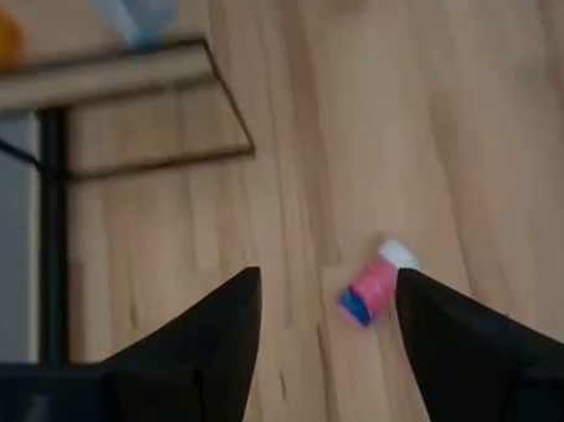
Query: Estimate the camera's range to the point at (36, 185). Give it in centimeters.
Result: 42.4 cm
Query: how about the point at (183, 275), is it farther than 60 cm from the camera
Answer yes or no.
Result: No
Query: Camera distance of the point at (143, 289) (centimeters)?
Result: 40.1 cm
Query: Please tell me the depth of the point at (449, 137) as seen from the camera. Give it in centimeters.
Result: 40.2 cm
